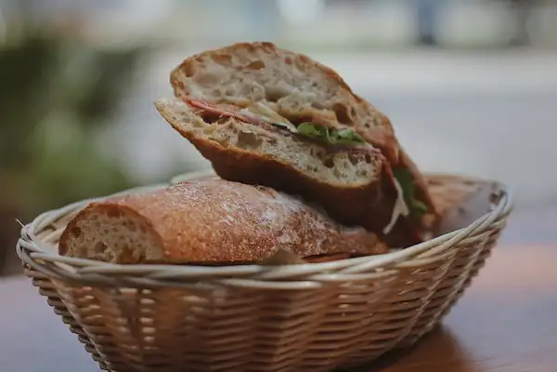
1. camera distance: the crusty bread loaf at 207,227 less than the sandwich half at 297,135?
yes
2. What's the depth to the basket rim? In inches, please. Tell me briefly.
18.9 inches from the camera.
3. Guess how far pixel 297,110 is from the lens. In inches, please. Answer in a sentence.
That's 24.4 inches.
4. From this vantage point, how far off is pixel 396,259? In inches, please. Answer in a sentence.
The depth is 20.1 inches.
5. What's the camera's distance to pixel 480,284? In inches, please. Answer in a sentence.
That's 27.0 inches.
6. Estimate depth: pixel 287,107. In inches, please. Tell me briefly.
Somewhere near 24.4 inches.
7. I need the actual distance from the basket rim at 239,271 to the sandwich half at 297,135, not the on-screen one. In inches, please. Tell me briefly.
roughly 5.7 inches
